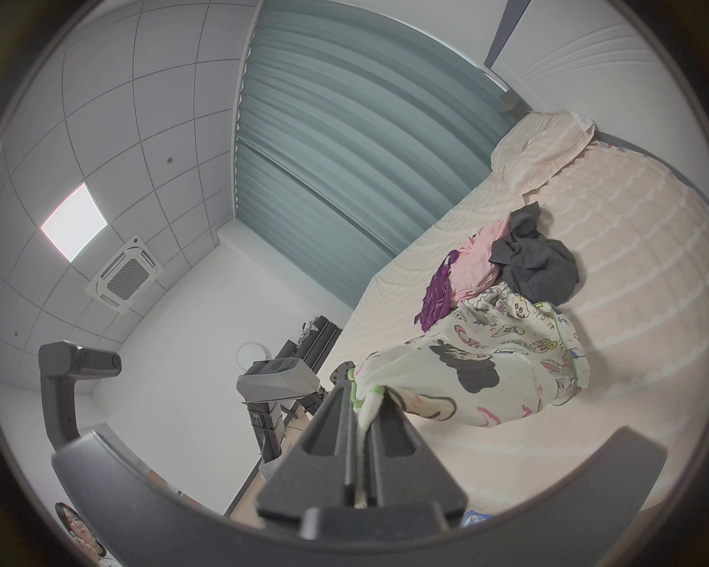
The distance from the camera to pixel (230, 297) is 2.9 metres.
The distance from the camera to pixel (418, 276) is 1.0 metres.
The distance from the camera to pixel (391, 184) is 1.6 metres.
The distance from the camera to pixel (293, 260) is 3.2 metres.
The distance from the camera to pixel (477, 266) is 0.5 metres.
The distance from the camera to pixel (274, 288) is 3.3 metres.
The depth of pixel (239, 304) is 3.0 metres.
